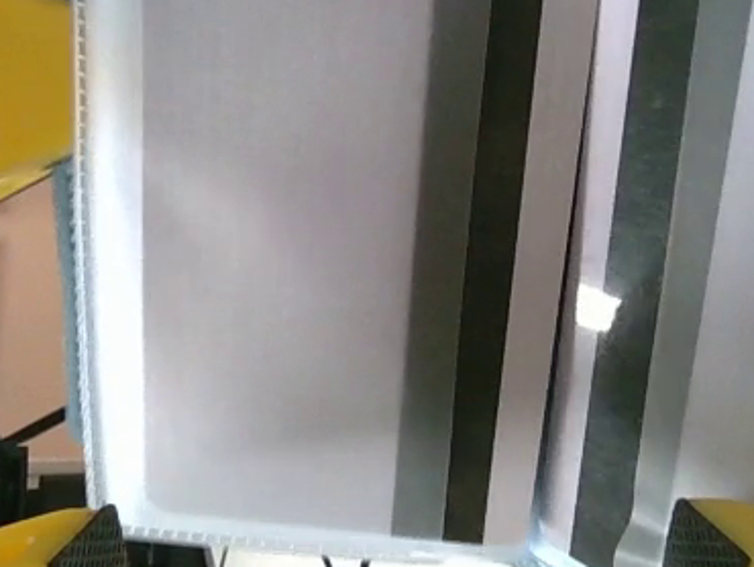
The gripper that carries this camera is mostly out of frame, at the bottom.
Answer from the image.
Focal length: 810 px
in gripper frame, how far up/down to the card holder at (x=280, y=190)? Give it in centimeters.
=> 3.3 up
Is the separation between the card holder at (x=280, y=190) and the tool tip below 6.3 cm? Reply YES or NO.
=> YES
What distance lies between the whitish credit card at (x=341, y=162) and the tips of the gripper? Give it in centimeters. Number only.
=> 4.7
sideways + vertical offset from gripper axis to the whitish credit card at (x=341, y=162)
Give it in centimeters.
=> 0.7 left, then 3.7 up
